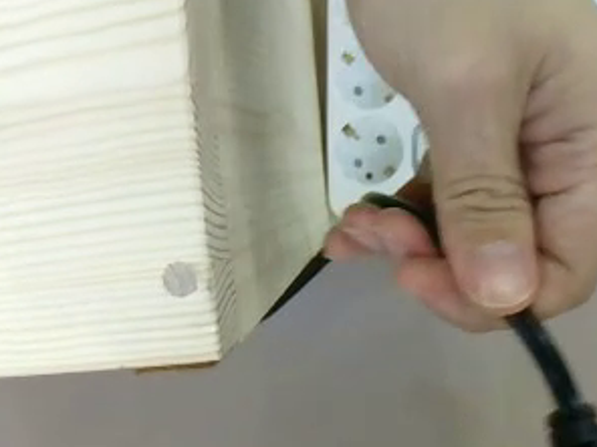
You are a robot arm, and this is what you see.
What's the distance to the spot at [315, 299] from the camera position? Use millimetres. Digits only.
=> 504
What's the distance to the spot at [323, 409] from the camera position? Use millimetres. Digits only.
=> 511
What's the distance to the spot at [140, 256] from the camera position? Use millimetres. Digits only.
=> 163
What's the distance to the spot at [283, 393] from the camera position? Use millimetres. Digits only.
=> 514
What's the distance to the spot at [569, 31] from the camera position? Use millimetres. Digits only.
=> 175
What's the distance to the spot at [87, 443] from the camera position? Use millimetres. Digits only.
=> 540
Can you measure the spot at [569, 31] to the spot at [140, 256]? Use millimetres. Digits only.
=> 120
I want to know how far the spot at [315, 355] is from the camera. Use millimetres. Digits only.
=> 508
